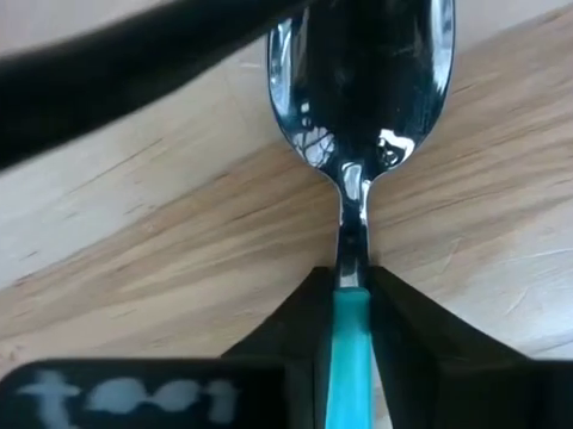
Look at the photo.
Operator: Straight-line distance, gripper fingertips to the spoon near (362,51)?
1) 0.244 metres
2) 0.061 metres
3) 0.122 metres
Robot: 2) 0.061 metres
